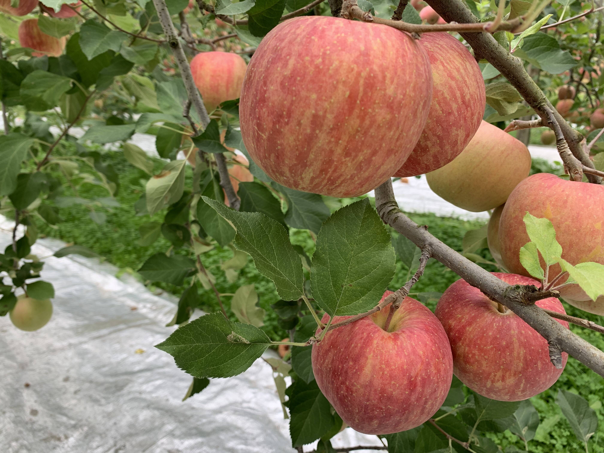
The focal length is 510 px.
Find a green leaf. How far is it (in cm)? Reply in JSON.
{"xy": [215, 347], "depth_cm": 29.3}
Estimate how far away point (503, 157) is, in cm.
43.2
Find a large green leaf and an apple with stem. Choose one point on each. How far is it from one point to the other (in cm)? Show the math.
Large green leaf: at (351, 260), depth ≈ 29.5 cm
Apple with stem: at (385, 368), depth ≈ 29.5 cm
Gap across the image ≈ 6.6 cm
Depth gap = 29.5 − 29.5 = 0.0 cm
Total distance = √(gap across the image² + depth gap²) = √(6.6² + 0.0²) = 6.6 cm
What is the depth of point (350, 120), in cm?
23.4
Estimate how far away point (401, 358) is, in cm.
29.7
